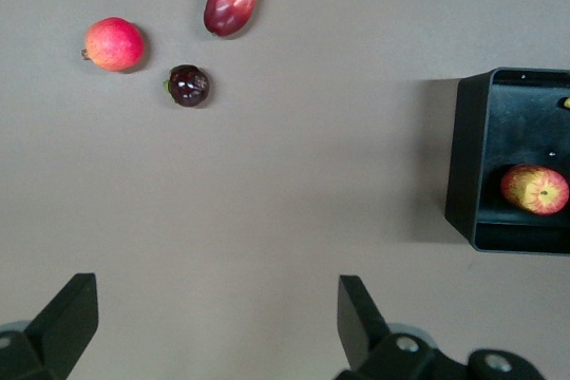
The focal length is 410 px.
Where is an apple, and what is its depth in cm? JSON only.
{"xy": [536, 190], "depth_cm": 56.1}
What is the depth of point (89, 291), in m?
0.143
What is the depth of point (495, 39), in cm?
60.3
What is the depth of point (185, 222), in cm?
65.4
